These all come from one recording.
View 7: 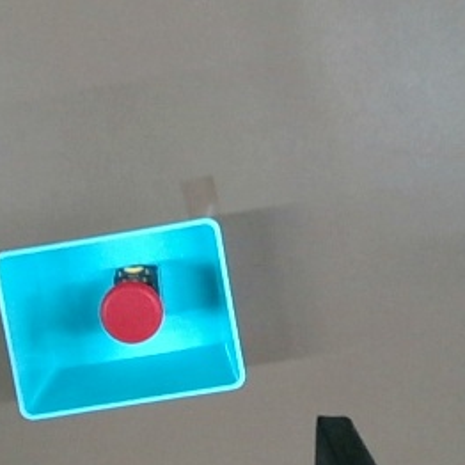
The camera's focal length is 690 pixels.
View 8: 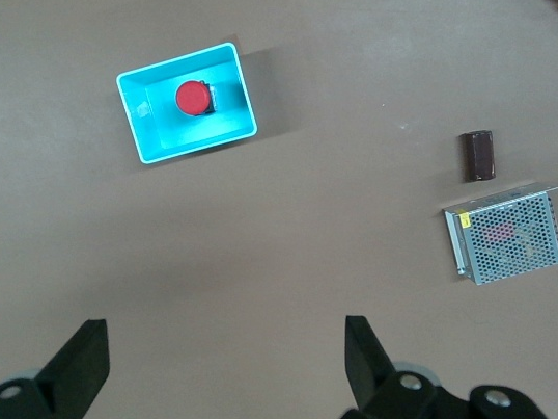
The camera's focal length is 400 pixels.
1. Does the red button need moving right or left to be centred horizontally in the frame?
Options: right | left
right
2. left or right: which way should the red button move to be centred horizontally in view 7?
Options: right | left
right
